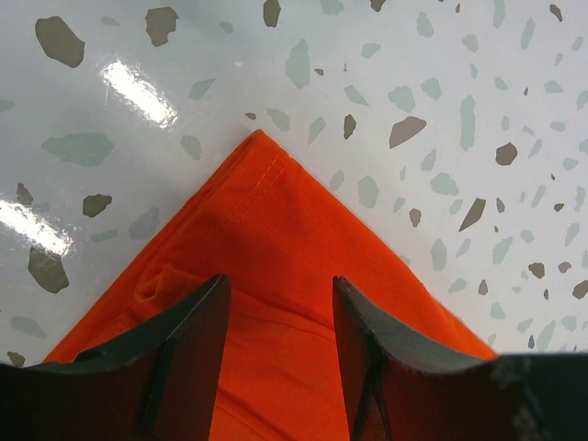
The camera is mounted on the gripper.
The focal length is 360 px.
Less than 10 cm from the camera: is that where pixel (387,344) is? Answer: Yep.
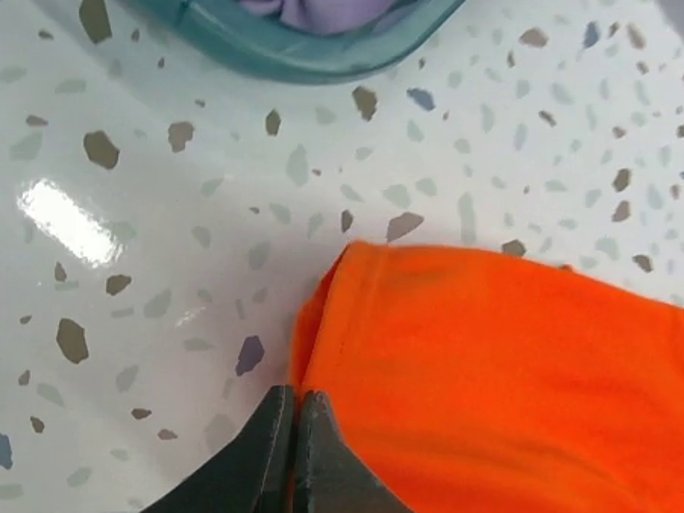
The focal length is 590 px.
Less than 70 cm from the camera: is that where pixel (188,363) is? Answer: Yep.
